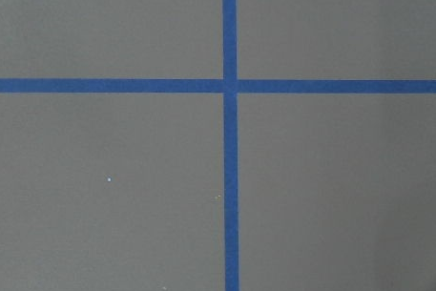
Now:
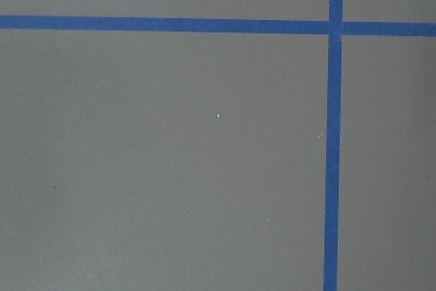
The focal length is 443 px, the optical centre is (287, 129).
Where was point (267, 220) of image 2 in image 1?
[164, 288]
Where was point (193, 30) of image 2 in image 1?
[81, 91]
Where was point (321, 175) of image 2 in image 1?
[219, 236]
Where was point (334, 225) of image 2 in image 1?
[234, 288]
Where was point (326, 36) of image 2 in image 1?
[221, 95]
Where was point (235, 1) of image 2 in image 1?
[125, 61]
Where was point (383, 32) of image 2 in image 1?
[278, 90]
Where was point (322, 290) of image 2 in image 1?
out of view
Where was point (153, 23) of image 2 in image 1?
[37, 85]
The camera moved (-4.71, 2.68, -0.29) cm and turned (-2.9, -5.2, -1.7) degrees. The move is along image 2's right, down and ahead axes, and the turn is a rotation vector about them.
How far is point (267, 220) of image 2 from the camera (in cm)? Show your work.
In image 1: (164, 288)
Lens distortion: small
Without the rotation = (164, 288) rotated by (2.9, 5.2, 1.7) degrees = (204, 257)
Disparity in x = 204 - 267 = -63 px
Pixels from centre = 204 - 287 = -83 px
Depth = (focal length * move right - pixels from centre * move ahead) / disparity = (443 * (-4.71) - (-83) * (-0.29)) / (-63) = (-2086.53 - 24.07) / (-63) = -2110.6 / (-63) = 33.5 cm
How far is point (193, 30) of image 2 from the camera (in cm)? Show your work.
In image 1: (81, 91)
Lens distortion: small
Without the rotation = (81, 91) rotated by (2.9, 5.2, 1.7) degrees = (128, 65)
Disparity in x = 128 - 193 = -65 px
Pixels from centre = 128 - 287 = -159 px
Depth = (focal length * move right - pixels from centre * move ahead) / disparity = (443 * (-4.71) - (-159) * (-0.29)) / (-65) = (-2086.53 - 46.11) / (-65) = -2132.64 / (-65) = 32.8 cm
